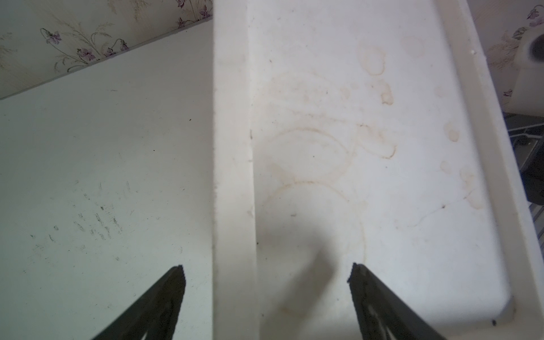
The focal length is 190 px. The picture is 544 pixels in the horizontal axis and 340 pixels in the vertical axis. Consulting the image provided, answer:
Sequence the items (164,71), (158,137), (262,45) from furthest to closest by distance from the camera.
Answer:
(164,71) → (158,137) → (262,45)

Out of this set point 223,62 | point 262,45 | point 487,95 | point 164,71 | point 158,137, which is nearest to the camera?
point 223,62

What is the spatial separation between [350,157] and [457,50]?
131mm

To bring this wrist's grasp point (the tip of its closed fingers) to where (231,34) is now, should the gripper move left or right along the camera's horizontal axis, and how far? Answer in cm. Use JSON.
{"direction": "left", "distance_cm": 1.7}

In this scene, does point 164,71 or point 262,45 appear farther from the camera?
point 164,71

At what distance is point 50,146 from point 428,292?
496 millimetres

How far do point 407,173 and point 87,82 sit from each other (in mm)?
483

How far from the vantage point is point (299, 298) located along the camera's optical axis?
98mm

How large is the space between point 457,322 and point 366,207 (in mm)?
79

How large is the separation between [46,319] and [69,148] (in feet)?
0.76

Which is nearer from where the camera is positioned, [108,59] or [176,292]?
[176,292]

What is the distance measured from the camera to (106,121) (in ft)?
1.08

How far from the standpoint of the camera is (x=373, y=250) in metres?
0.11

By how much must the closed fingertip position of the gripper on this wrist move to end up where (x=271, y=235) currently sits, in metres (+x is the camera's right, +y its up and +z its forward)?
(0.001, 0.017, 0.005)

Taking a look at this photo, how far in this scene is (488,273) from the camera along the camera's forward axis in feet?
0.39

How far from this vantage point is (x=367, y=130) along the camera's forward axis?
0.400ft

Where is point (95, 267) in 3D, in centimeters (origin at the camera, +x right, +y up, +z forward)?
(-26.0, -14.0, 28.5)

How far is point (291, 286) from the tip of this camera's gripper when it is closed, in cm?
1.4

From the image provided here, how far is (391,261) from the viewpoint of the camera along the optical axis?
0.358 feet

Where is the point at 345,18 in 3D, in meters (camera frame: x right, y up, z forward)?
(0.055, 0.099, 0.135)

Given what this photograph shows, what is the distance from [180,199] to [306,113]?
28.2cm

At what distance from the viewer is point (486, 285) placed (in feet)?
0.38

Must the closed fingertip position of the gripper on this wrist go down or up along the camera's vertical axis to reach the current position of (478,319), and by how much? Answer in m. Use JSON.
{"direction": "down", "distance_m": 0.033}

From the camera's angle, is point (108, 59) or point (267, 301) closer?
point (267, 301)

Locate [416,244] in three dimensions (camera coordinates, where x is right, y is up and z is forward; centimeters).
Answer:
(8.8, -4.3, 11.3)

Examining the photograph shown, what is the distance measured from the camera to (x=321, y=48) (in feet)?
0.41

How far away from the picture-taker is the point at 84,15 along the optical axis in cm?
30.6
